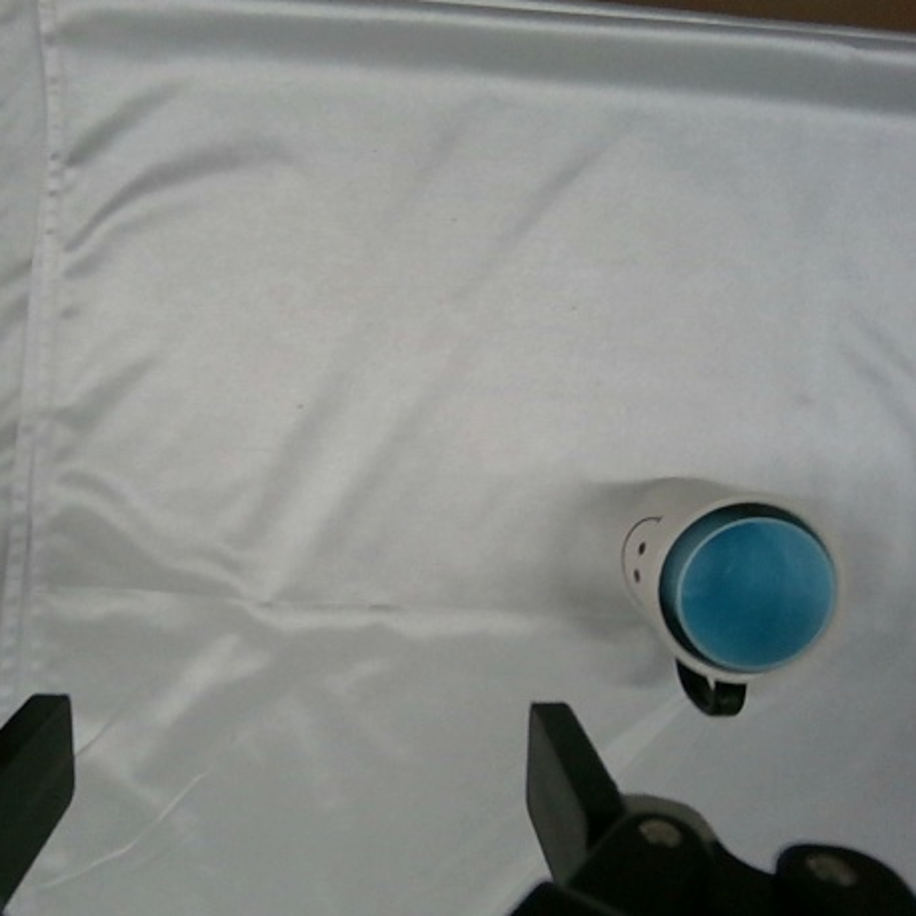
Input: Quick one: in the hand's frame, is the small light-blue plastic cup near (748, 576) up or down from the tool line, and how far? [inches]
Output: down by 0.8
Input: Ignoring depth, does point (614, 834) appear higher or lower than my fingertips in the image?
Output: lower
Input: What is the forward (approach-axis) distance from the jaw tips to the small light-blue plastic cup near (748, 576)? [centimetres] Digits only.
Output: 20.9
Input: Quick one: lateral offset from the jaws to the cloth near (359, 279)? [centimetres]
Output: right by 1.5
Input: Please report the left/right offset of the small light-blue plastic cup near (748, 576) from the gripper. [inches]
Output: right by 8.0
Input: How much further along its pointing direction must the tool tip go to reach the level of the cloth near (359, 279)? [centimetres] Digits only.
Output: 30.6
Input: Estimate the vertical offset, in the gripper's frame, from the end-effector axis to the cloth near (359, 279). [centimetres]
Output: up by 13.2
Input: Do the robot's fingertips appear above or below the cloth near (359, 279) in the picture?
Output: below
